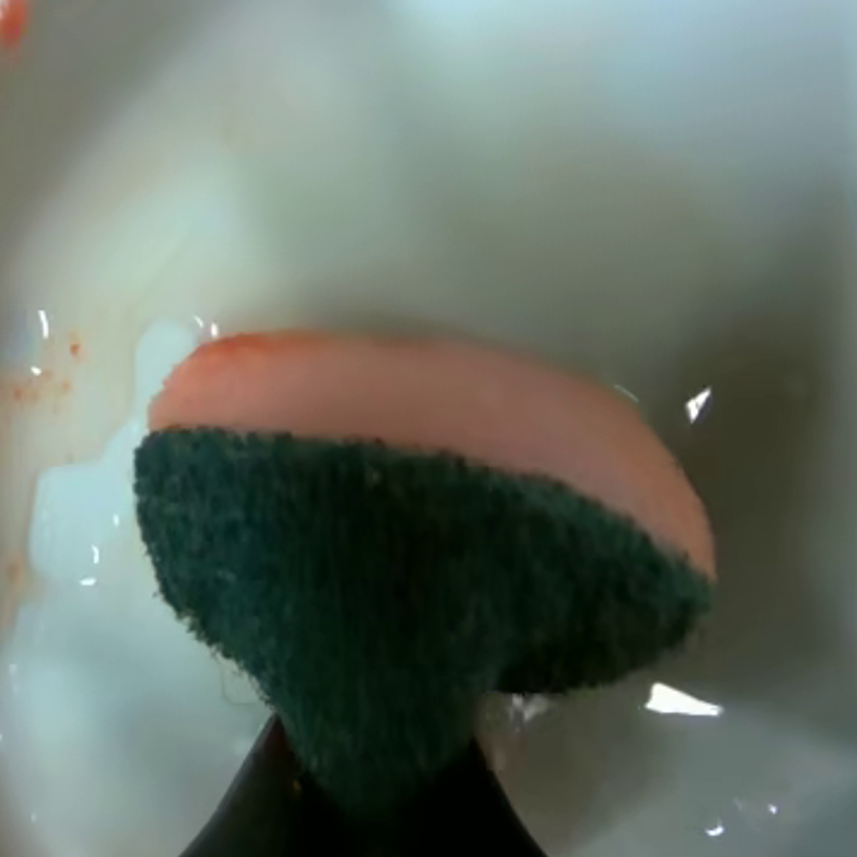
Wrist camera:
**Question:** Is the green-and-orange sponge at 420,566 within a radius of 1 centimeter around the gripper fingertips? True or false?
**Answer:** false

